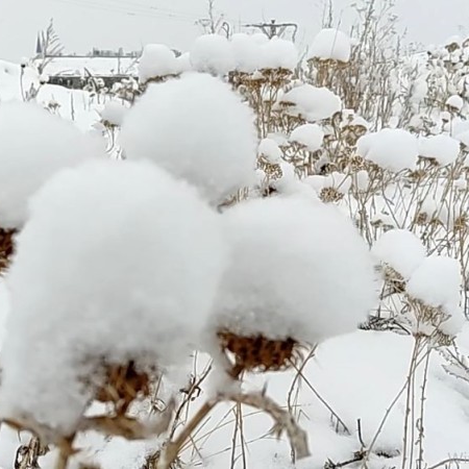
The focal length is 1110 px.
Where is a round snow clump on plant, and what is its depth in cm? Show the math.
Location: (104, 286)
Opposite edges: (10, 417), (175, 179)
Apparent size = √((175 - 10)² + (417 - 179)²) = 290 px
Actual size ≈ 13.3 cm
Depth = focal length × actual size / apparent size = 1110 × 13.3 / 290 = 50.9 cm
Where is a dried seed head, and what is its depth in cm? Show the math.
Location: (260, 351)
Opposite edges: (220, 345), (301, 358)
Apparent size = √((301 - 220)² + (358 - 345)²) = 82 px
Actual size ≈ 4.2 cm
Depth = focal length × actual size / apparent size = 1110 × 4.2 / 82 = 56.9 cm
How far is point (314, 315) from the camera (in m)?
0.565
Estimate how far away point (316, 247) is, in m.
0.579
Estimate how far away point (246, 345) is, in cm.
57.0
